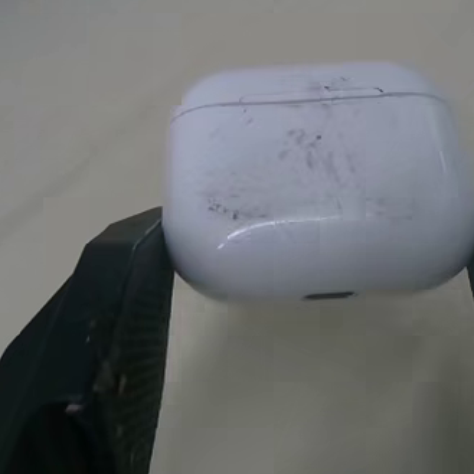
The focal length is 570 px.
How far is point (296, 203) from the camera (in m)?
0.085
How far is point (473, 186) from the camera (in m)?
0.089
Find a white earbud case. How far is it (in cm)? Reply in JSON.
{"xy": [320, 182], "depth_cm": 8.7}
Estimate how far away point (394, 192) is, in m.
0.086
